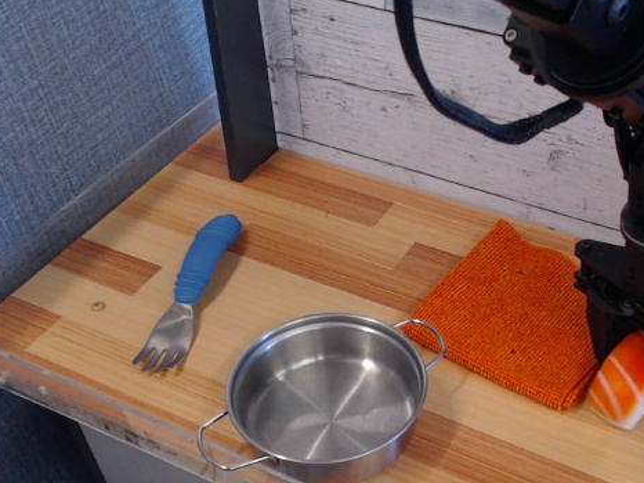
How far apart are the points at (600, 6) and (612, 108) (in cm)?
8.5
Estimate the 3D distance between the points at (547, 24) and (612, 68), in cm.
2.6
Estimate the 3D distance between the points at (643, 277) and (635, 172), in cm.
5.8
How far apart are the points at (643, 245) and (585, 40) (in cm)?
14.2
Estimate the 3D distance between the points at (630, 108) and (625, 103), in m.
0.007
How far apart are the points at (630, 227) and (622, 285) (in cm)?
4.6
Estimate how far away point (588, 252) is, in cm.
42.5
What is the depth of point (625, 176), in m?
0.369
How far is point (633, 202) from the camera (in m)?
0.361
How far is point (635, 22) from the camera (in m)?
0.246
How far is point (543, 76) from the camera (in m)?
0.304
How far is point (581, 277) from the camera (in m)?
0.440
